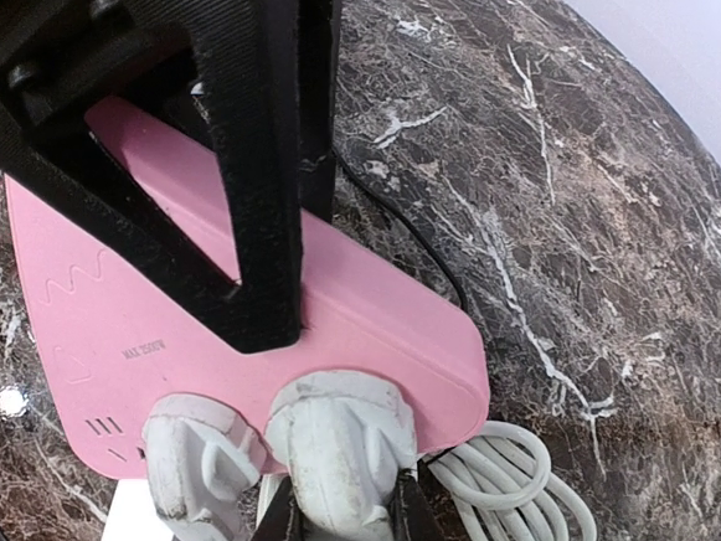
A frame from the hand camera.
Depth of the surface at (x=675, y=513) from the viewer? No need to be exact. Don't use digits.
nine inches
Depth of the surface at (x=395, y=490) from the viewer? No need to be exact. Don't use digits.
three inches
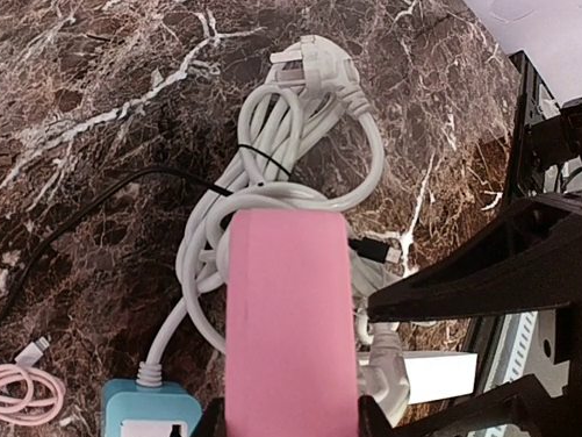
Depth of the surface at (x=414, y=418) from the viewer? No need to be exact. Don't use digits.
eleven inches
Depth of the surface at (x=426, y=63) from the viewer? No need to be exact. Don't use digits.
sixteen inches
